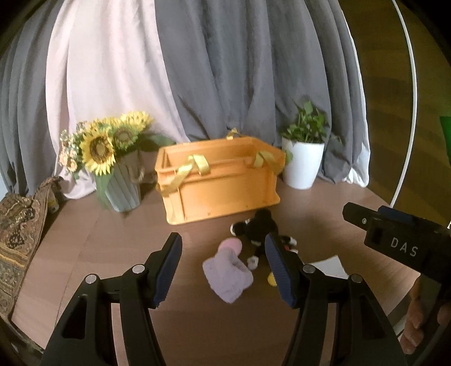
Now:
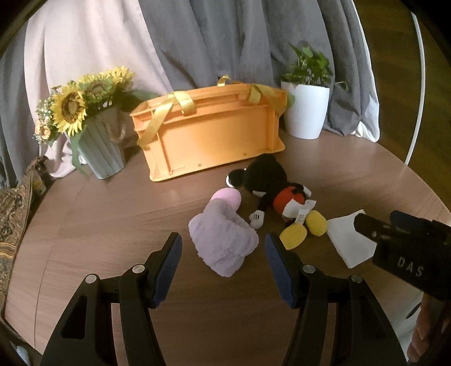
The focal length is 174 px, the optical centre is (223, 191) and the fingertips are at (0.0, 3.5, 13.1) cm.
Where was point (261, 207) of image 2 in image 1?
[257, 253]
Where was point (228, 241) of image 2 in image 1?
[233, 280]
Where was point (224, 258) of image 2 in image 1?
[229, 290]
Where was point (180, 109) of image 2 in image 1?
[198, 170]
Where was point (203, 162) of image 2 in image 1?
[213, 211]
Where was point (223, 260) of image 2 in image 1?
[228, 292]
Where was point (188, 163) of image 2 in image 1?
[200, 212]
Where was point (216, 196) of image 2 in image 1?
[223, 245]
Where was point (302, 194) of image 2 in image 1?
[288, 245]
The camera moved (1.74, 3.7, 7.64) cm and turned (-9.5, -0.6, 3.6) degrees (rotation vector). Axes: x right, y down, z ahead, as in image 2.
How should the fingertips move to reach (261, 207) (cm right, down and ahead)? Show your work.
Same point in image 1: (257, 253)
Lens distortion: too large to triangulate
Depth by eye ≈ 22.2 cm
Right of the camera = (x - centre x) · depth / focal length = (261 - 223) · 22.2 / 174 = 4.8 cm
Down from the camera = (y - centre y) · depth / focal length = (207 - 191) · 22.2 / 174 = 2.0 cm
Offset = (right, down, depth) - fingertips = (4.8, 2.0, 22.2) - (0.0, 3.5, 13.1) = (4.8, -1.5, 9.1) cm
Would the fingertips close on that exact spot? no
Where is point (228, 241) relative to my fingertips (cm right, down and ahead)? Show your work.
Same point in image 1: (233, 280)
Lens distortion: too large to triangulate
Depth by eye ≈ 15.1 cm
Right of the camera ≈ 0.4 cm
Down from the camera ≈ 4.5 cm
Offset = (right, down, depth) - fingertips = (0.4, 4.5, 15.1) - (0.0, 3.5, 13.1) = (0.4, 1.0, 2.0) cm
Would the fingertips close on that exact spot? no
